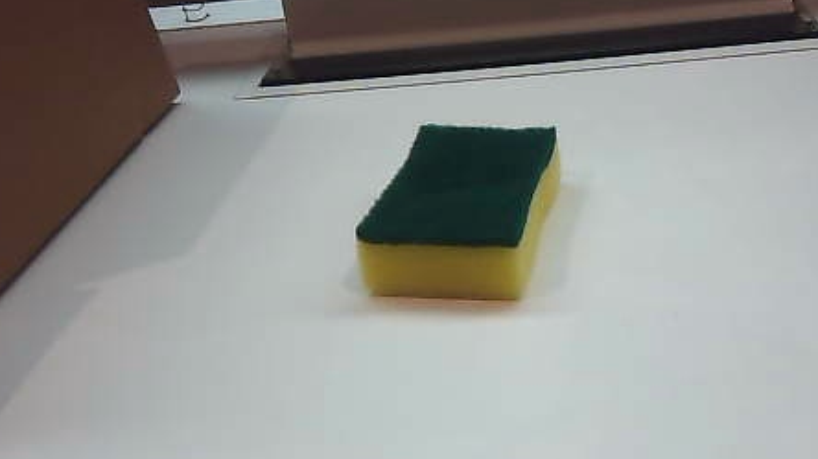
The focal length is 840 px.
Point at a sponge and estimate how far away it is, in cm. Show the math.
Position in the image: (454, 225)
Endpoints: (371, 210), (546, 213)
Apparent size = √((546 − 371)² + (213 − 210)²) = 175 px
Real size ≈ 7.8 cm
Depth = focal length × real size / apparent size = 840 × 7.8 / 175 = 37.4 cm
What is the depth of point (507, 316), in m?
0.341
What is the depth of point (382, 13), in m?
0.623
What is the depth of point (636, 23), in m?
0.611
